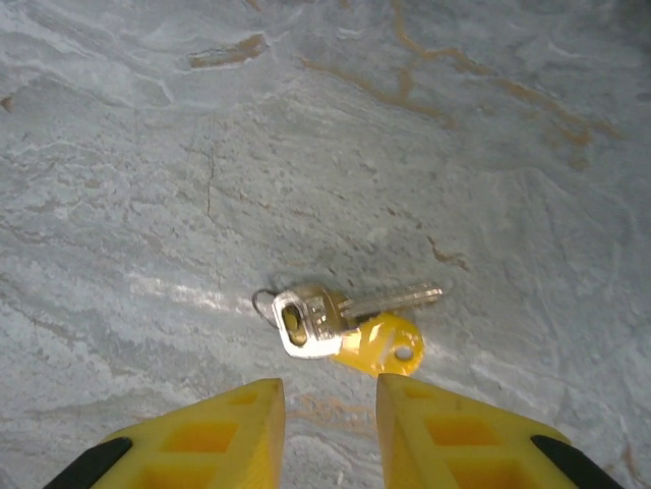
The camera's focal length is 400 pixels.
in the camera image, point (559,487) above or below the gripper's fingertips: below
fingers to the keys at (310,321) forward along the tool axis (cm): 3.6
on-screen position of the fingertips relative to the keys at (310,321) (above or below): below
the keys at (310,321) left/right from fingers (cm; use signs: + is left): 0.6
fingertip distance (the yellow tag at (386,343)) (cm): 4.0
